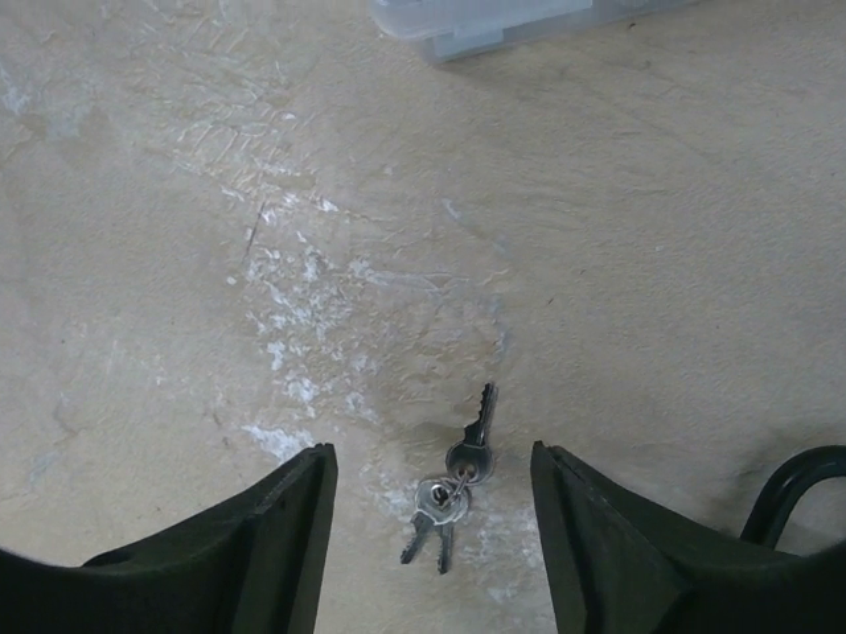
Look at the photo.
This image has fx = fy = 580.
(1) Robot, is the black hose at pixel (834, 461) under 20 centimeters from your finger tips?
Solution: Yes.
